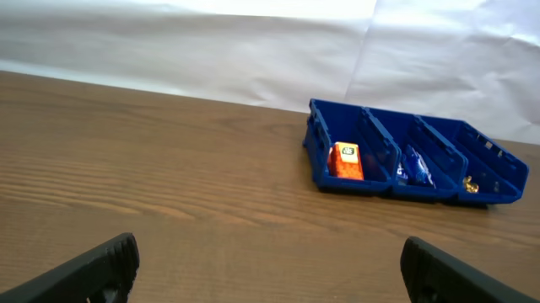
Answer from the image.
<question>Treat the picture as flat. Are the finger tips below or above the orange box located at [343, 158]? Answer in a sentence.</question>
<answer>The finger tips appear below the orange box located at [343, 158] in the picture.</answer>
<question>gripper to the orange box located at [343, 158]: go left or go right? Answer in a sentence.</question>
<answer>In the photo, the orange box located at [343, 158] is found to the right of the gripper.</answer>
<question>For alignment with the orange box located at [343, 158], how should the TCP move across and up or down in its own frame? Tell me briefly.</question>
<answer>Move the gripper 96 millimetres right and 109 millimetres down.</answer>
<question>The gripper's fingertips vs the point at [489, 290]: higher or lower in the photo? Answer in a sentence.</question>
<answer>The gripper's fingertips are higher in the photo.</answer>
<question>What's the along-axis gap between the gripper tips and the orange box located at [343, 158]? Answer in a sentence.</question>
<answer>In the pointing direction, the distance still to close between the jaws and the orange box located at [343, 158] is 282 millimetres.</answer>
